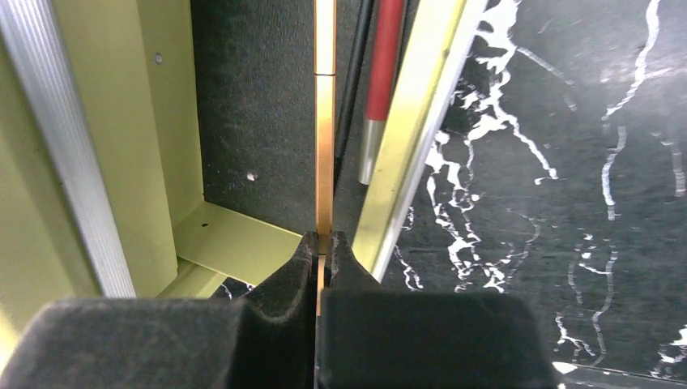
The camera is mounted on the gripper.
1. If you stretched a string from the surface at (97, 241) straight to the dark-red stick at (386, 57), how long would it be? Reply in plain English.
The surface at (97, 241) and the dark-red stick at (386, 57) are 14.1 centimeters apart.
2. If you stretched a string from the thin gold stick at (325, 146) straight to the surface at (501, 74), how long would it be? Reply in plain English.
The thin gold stick at (325, 146) and the surface at (501, 74) are 10.5 centimeters apart.
3. If you stretched a string from the surface at (411, 93) straight to the thin black stick at (356, 80), how long would it be? Reply in plain English.
The surface at (411, 93) and the thin black stick at (356, 80) are 8.0 centimeters apart.
4. If you stretched a string from the surface at (360, 115) straight to the surface at (313, 74), how long would it be? Reply in plain English.
The surface at (360, 115) and the surface at (313, 74) are 3.6 centimeters apart.
5. If you stretched a string from the surface at (330, 124) straight to the surface at (65, 153), how long would it be? Reply in plain English.
The surface at (330, 124) and the surface at (65, 153) are 8.2 centimeters apart.
